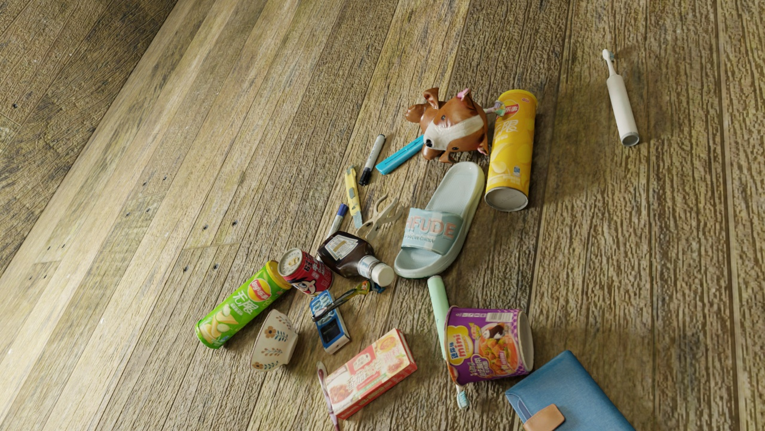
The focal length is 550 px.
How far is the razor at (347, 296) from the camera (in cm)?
98.1
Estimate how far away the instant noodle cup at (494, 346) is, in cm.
74.4
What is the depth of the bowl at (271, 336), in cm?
99.9
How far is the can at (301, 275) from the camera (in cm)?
105.1
